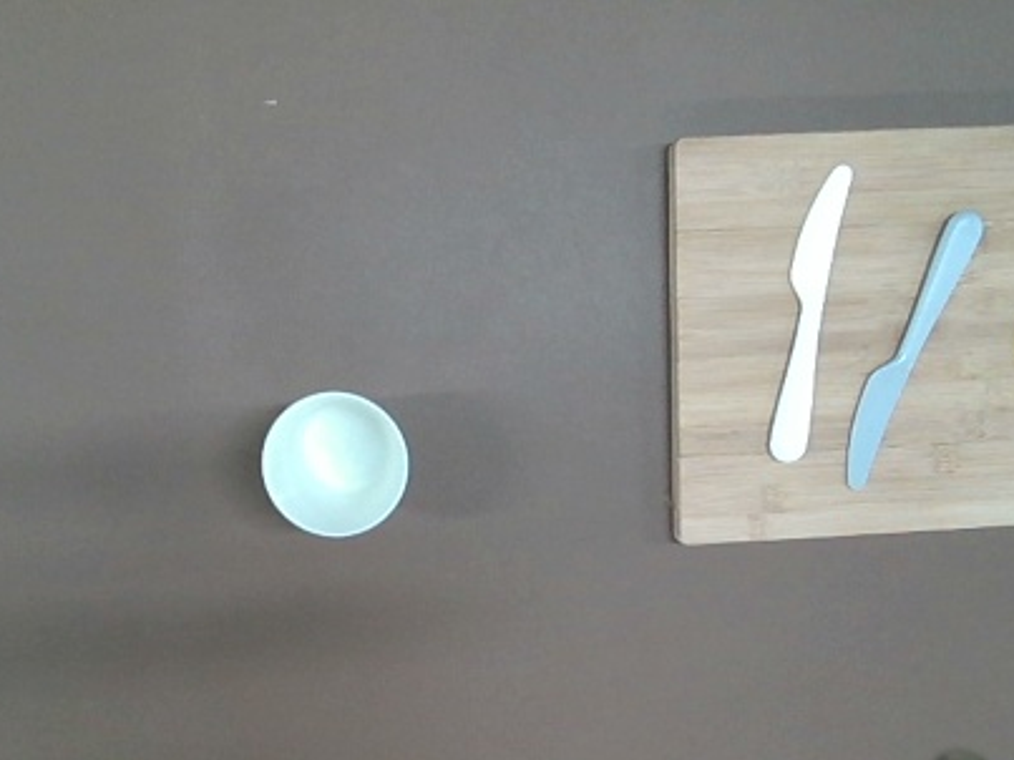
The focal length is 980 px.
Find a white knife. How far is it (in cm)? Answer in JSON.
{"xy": [821, 230], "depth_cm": 56.5}
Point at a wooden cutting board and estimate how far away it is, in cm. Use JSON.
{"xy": [987, 446], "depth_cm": 59.8}
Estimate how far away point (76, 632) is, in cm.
60.0
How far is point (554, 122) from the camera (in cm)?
56.0
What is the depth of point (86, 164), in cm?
55.1
